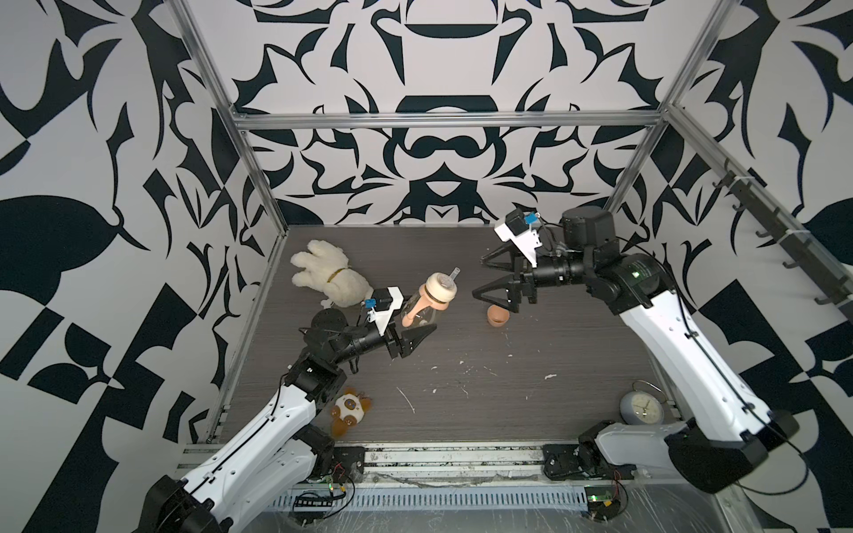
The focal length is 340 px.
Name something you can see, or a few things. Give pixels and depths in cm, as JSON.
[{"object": "grey alarm clock", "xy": [635, 404], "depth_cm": 80.6}, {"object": "small brown white plush toy", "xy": [349, 409], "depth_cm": 80.5}, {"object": "white perforated cable duct", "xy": [469, 499], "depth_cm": 71.9}]
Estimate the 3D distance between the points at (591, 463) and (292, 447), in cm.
58.1
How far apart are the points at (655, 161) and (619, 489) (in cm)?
88.8
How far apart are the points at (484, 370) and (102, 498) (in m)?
0.79
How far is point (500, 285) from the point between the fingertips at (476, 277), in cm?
8.1
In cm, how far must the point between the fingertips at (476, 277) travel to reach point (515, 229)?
12.2
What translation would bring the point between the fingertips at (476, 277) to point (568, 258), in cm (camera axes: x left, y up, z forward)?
-13.9, 3.4, -6.5
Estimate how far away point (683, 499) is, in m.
0.72
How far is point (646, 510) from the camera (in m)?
0.71
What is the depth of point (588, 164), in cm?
108.3
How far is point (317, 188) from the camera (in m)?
1.14
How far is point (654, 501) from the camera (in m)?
0.71
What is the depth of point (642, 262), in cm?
46.6
